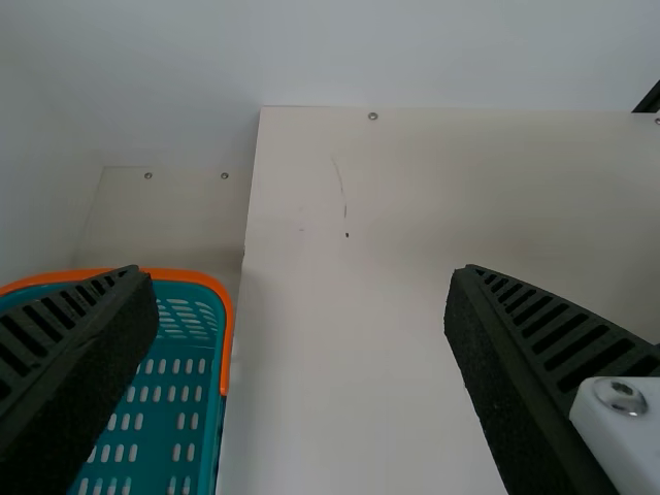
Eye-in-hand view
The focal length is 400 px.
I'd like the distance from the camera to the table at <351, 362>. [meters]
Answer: Around 0.434 m.
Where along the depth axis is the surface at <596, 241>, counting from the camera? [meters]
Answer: It's roughly 0.508 m from the lens.
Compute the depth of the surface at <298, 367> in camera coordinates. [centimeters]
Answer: It's about 43.1 cm away.
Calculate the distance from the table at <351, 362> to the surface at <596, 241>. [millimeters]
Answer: ~350 mm
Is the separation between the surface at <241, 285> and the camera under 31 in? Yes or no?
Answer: yes
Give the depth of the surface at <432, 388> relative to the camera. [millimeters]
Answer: I'd estimate 422 mm.
